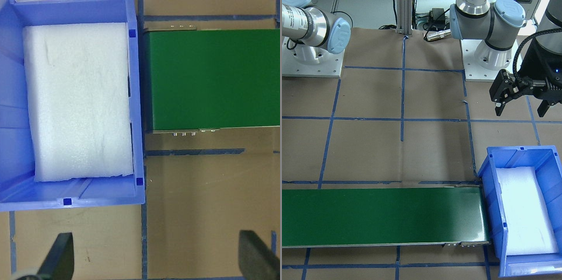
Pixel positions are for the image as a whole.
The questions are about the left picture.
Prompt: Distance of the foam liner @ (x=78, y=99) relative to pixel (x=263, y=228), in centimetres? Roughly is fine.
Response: 41 cm

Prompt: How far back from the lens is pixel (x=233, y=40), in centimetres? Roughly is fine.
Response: 42 cm

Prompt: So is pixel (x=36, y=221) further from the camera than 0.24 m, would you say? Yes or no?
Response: yes

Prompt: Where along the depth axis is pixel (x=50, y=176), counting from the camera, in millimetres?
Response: 451 mm

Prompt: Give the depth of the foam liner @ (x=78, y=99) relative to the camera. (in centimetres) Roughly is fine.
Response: 45 cm

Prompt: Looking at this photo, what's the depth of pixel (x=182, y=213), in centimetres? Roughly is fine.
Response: 50 cm

